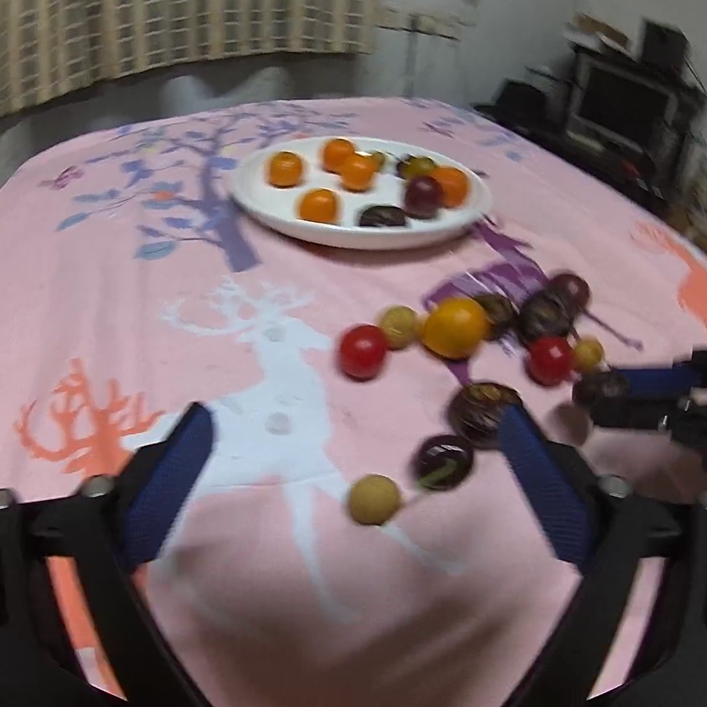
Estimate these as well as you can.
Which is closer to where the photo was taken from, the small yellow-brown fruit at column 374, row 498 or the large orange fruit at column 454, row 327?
It looks like the small yellow-brown fruit is nearer.
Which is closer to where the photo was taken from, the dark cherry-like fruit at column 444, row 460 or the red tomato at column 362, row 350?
It looks like the dark cherry-like fruit is nearer.
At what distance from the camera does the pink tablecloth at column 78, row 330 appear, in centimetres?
It's roughly 21.7 cm from the lens.
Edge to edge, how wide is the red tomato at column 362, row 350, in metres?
About 0.028 m, judging by the image.
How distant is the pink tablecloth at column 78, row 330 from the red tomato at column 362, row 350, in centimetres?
~19.5 cm
